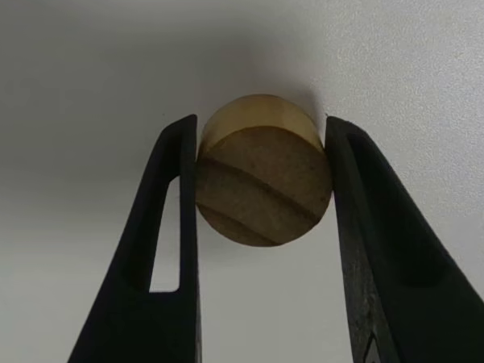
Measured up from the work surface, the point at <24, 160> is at 0.0 centimetres.
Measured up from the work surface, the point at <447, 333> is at 7.3 centimetres.
